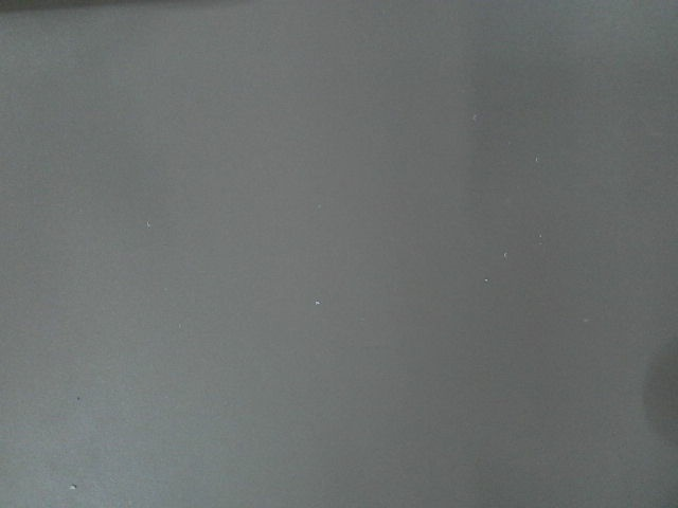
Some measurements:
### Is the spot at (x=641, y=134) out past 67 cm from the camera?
No.

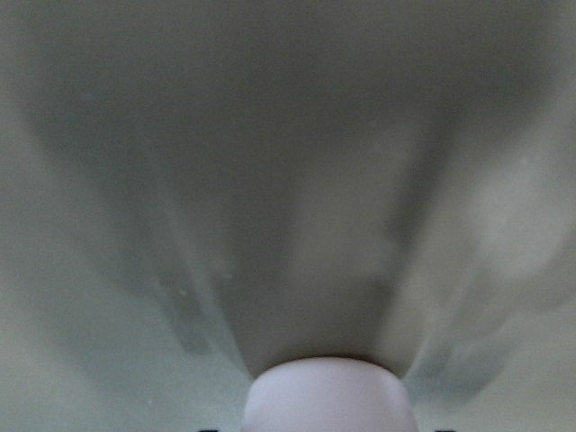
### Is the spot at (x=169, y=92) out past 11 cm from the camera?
No.

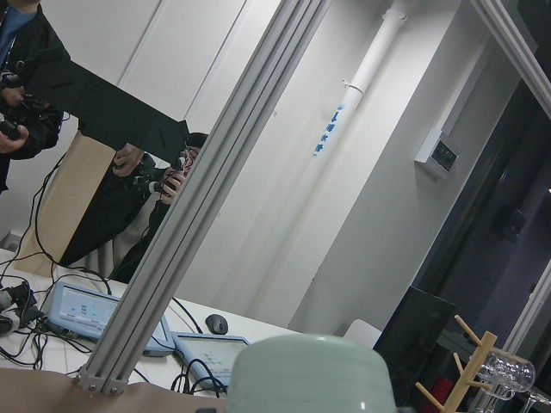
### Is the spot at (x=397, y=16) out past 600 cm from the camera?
No.

